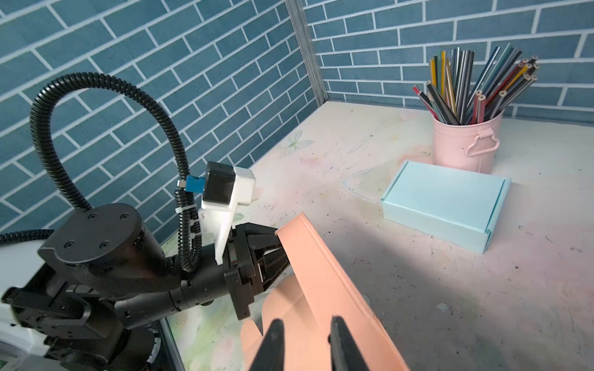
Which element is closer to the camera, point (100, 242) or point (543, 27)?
point (100, 242)

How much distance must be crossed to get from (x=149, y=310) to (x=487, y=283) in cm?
39.6

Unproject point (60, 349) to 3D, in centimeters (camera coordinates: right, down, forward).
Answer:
(-27.7, 17.9, 28.1)

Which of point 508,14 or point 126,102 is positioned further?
point 126,102

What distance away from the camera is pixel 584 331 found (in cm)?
23.5

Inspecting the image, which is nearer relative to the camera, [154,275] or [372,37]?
[154,275]

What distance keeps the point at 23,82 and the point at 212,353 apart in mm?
562

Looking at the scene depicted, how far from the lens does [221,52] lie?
25.67 inches

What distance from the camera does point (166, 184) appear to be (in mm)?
652

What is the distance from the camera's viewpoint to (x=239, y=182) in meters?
0.232

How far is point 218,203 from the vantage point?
233 mm

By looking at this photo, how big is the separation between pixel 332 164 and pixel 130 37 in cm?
51.3

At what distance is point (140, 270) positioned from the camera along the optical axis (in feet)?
0.669

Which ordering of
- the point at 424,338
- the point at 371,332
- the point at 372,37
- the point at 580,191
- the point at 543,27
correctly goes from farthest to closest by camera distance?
the point at 372,37
the point at 543,27
the point at 580,191
the point at 424,338
the point at 371,332

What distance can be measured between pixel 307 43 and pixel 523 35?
552mm

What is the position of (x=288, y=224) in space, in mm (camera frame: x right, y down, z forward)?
(-9, 44, 282)

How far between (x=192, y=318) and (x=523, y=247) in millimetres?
531

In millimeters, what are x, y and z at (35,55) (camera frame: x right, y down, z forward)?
(-471, -219, 453)

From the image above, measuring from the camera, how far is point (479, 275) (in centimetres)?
30.6

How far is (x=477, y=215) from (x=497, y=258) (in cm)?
6.0

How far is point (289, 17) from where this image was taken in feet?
2.470

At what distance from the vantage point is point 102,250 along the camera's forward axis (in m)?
0.180

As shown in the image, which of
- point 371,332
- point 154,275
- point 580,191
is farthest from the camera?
point 580,191
